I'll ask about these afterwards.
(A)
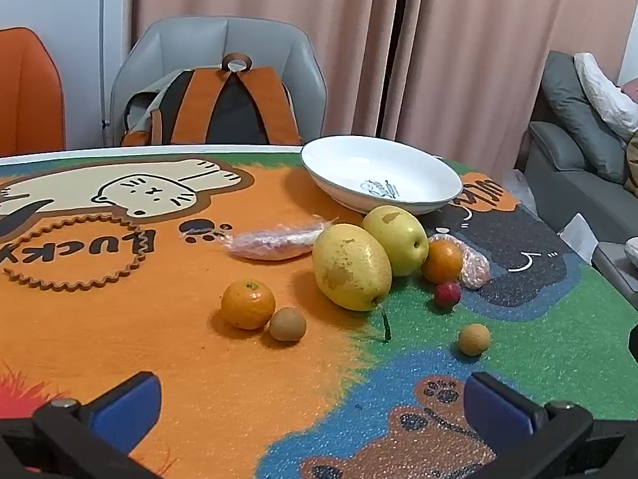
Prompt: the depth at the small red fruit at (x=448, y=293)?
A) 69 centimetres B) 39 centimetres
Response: B)

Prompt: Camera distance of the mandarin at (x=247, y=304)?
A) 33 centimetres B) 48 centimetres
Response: A)

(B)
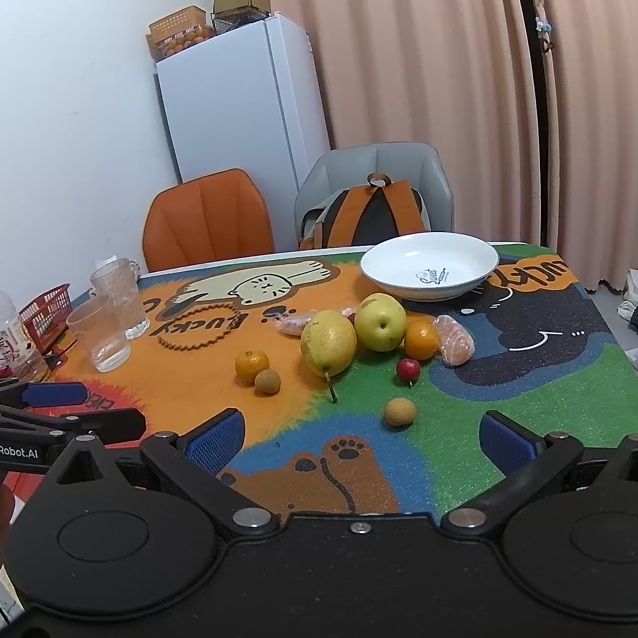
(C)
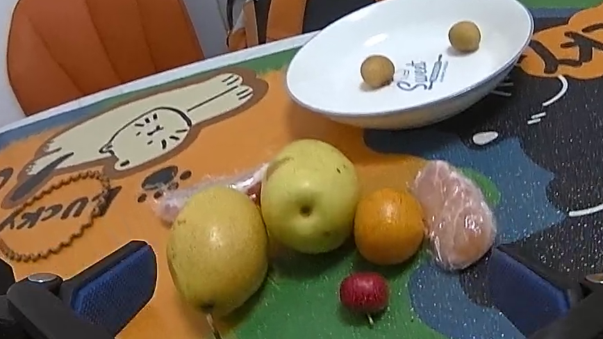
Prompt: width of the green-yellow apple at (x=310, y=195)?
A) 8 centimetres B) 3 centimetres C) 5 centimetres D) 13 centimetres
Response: C)

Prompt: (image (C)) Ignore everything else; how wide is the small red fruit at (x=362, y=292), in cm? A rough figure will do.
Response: 3 centimetres.

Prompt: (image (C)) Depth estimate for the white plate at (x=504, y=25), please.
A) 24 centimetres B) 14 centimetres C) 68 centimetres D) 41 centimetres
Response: D)

